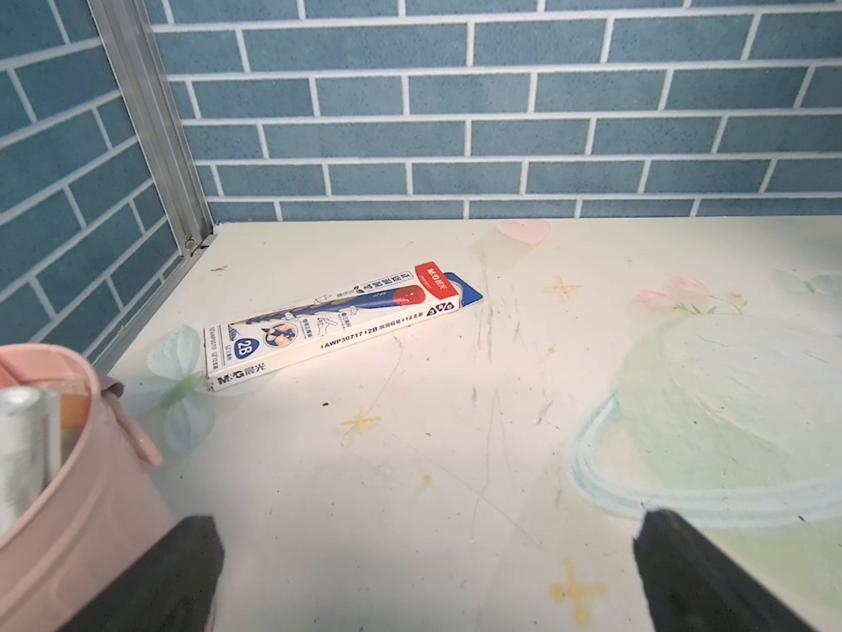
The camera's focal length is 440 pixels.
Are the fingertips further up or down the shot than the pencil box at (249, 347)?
Down.
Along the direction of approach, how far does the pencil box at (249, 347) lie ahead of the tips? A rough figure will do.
19 centimeters.
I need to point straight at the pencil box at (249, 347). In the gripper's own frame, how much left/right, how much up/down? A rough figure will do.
12 centimeters to the left, 9 centimeters down.
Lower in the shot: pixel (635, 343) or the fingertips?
The fingertips.
